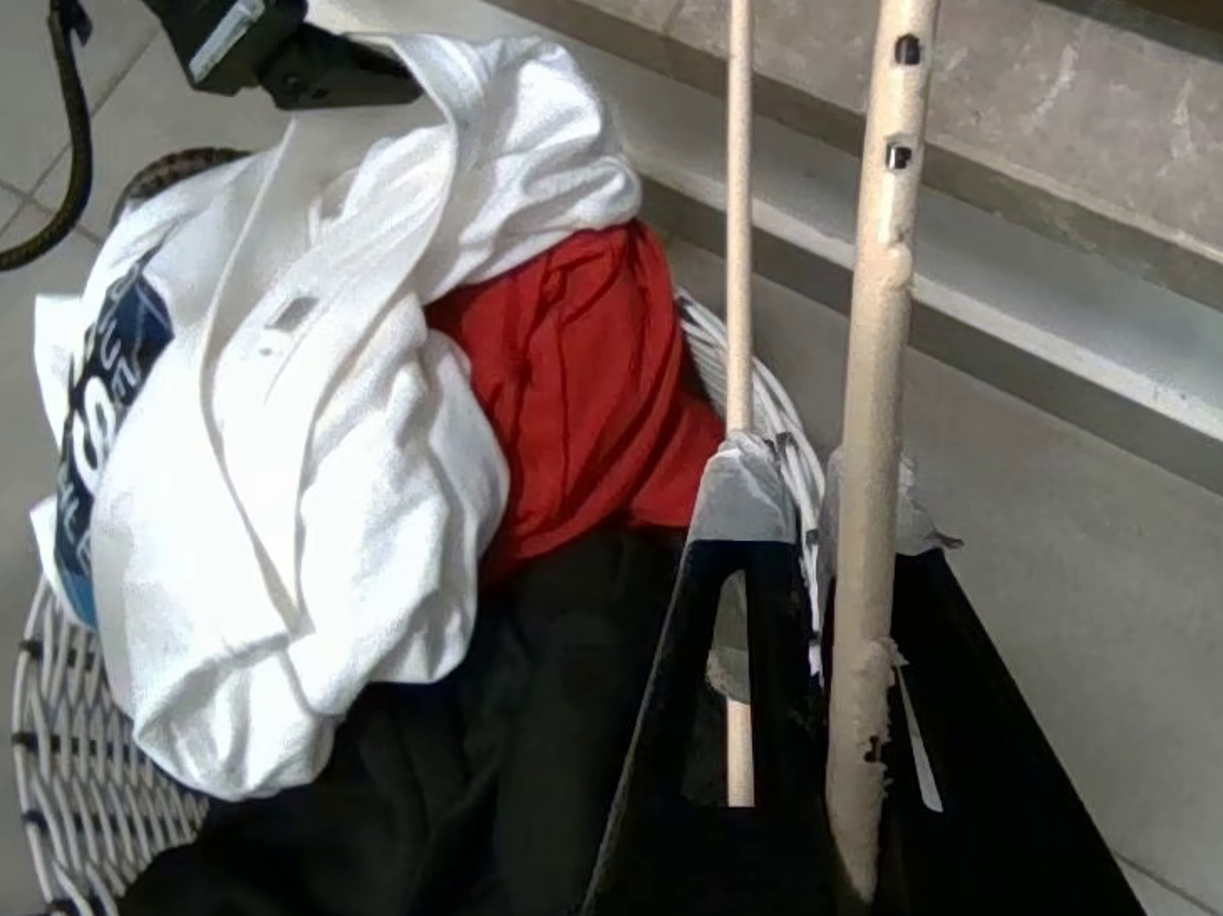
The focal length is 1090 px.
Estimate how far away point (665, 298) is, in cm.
44.0
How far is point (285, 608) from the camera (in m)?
0.363
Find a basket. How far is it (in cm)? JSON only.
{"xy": [108, 811], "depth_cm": 48.6}
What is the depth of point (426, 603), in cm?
38.0
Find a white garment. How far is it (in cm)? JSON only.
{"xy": [300, 476], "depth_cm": 36.2}
